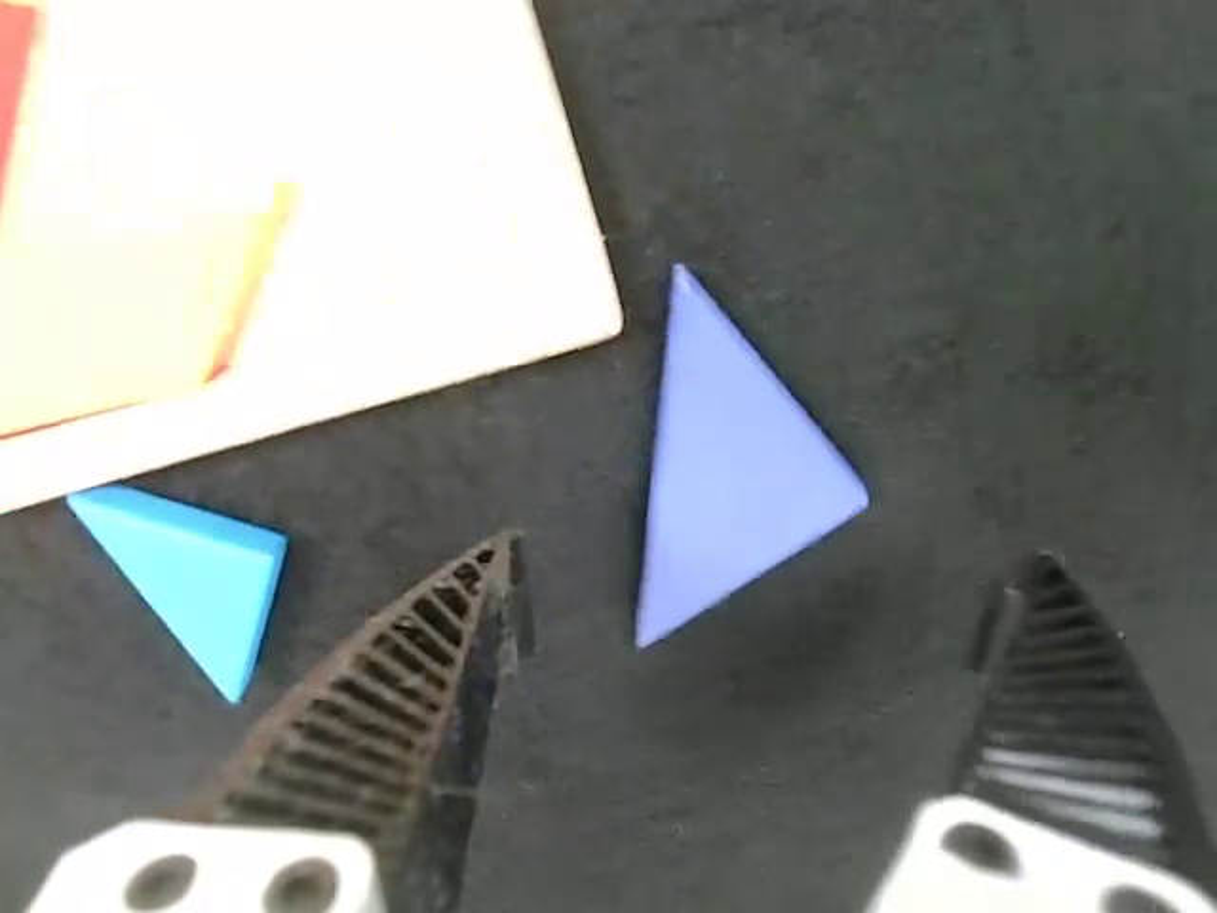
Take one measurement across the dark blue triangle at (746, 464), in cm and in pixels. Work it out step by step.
Physical size ≈ 3.4 cm
Opposite edges: (653, 455), (857, 475)
Size in the image = √((857 - 653)² + (475 - 455)²) = 205 px
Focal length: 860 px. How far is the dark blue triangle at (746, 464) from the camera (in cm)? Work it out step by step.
Depth = focal length · physical size / size in the image = 860 · 3.4 / 205 = 14.3 cm
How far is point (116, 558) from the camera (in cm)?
14.3
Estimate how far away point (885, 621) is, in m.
0.16
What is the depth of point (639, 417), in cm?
14.1
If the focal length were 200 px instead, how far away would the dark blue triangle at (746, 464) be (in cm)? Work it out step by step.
Depth = focal length · physical size / size in the image = 200 · 3.4 / 205 = 3.3 cm
